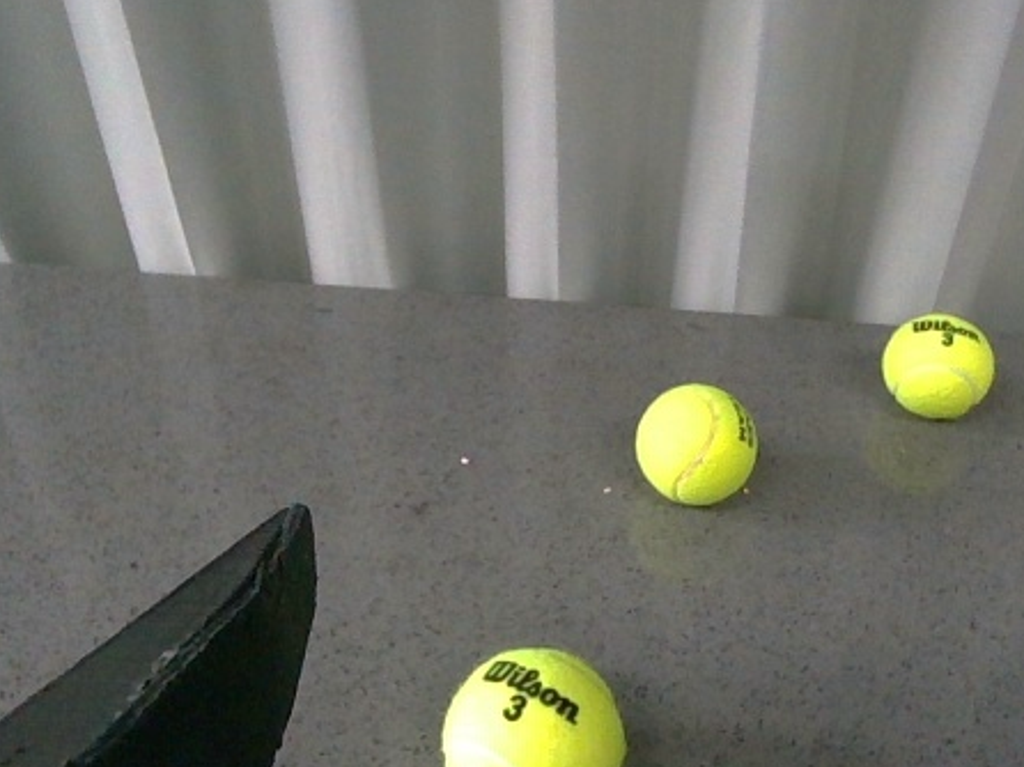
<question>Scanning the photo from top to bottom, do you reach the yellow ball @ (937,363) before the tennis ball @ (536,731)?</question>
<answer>yes</answer>
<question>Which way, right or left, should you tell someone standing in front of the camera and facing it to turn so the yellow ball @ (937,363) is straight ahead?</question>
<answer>left</answer>
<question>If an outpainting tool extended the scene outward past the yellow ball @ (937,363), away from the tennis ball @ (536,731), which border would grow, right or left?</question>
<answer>right</answer>
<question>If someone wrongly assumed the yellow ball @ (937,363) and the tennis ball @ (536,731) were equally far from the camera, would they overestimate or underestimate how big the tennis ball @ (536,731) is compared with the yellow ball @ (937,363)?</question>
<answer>overestimate</answer>
